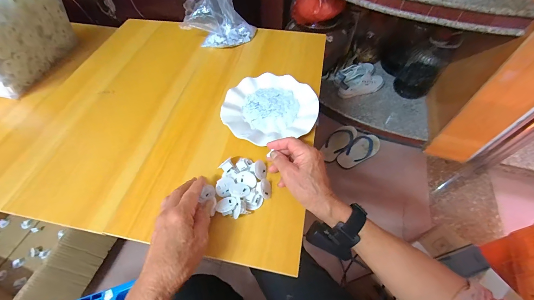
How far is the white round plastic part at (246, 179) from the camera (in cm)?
38.9
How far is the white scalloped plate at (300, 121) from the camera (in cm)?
48.1
